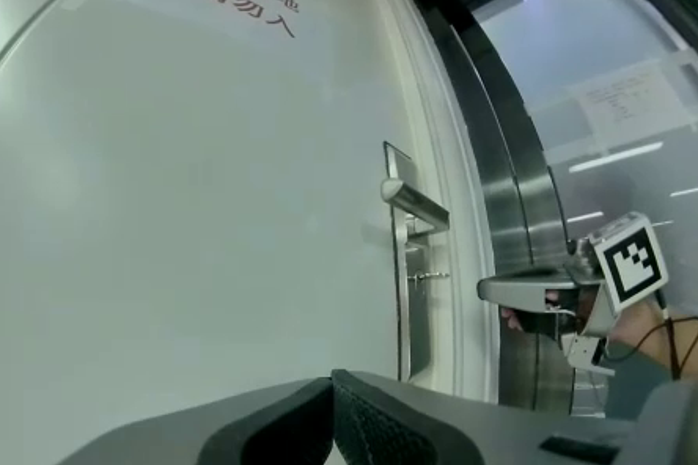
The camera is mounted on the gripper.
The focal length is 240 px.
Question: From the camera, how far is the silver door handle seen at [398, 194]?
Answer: 19.6 centimeters.

